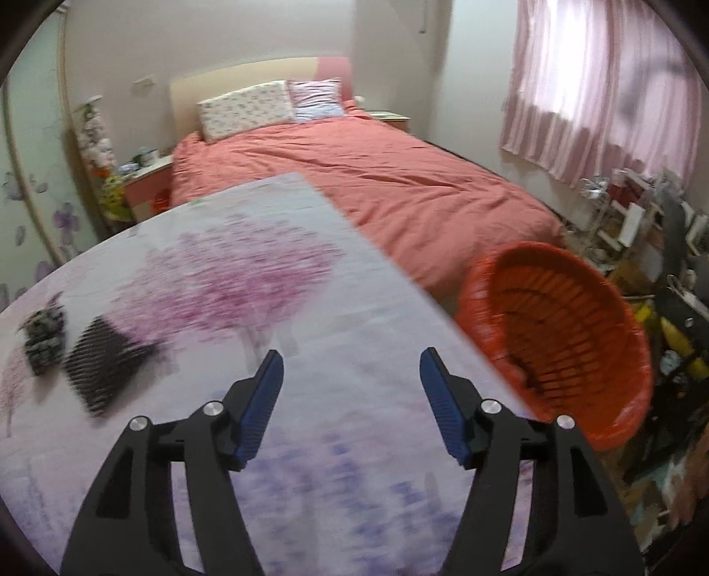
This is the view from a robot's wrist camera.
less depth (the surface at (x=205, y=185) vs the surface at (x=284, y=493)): the surface at (x=284, y=493)
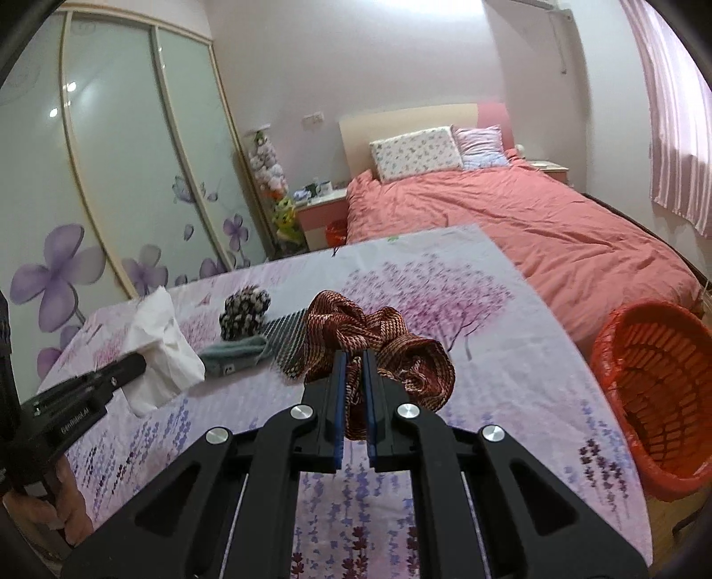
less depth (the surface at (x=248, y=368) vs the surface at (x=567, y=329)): the surface at (x=248, y=368)
